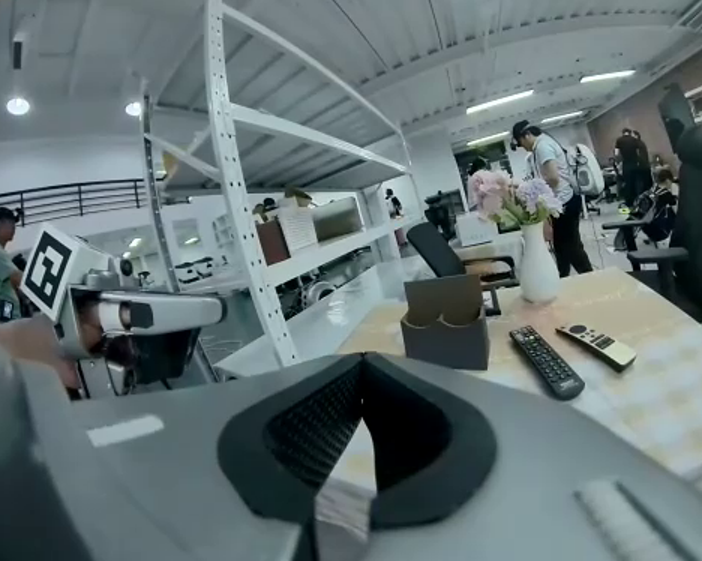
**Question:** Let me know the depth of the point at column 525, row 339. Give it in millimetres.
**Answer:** 362

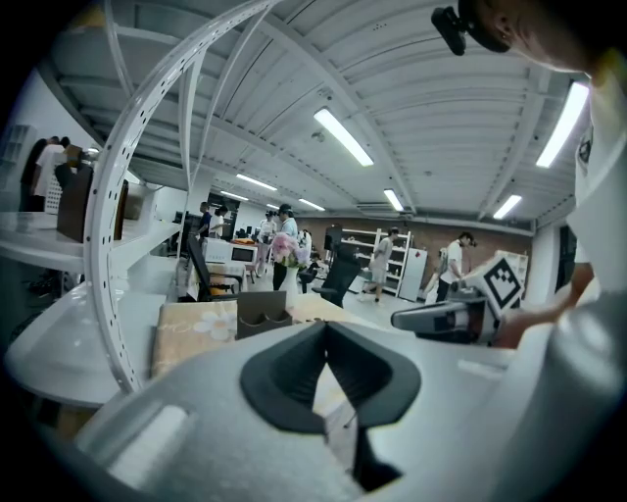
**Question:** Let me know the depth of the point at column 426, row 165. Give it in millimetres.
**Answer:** 2183

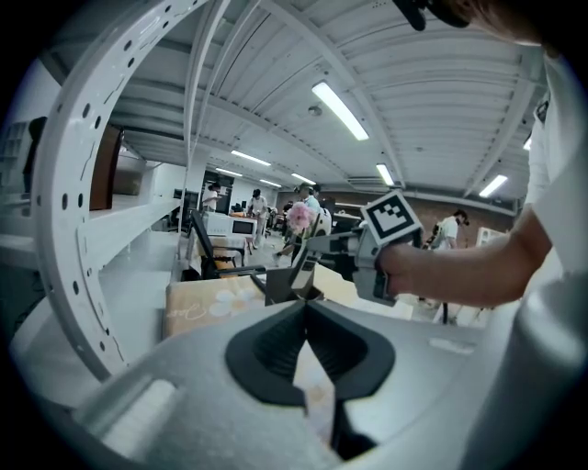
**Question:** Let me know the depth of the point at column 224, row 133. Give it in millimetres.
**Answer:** 2933

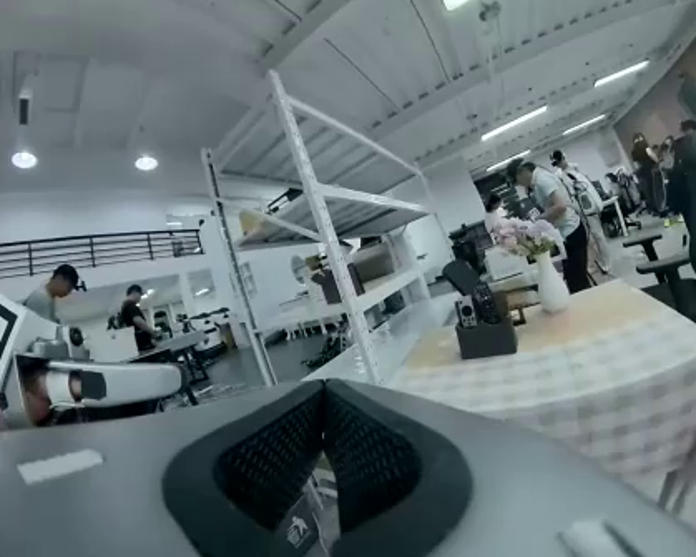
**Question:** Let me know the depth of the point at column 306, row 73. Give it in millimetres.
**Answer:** 1833

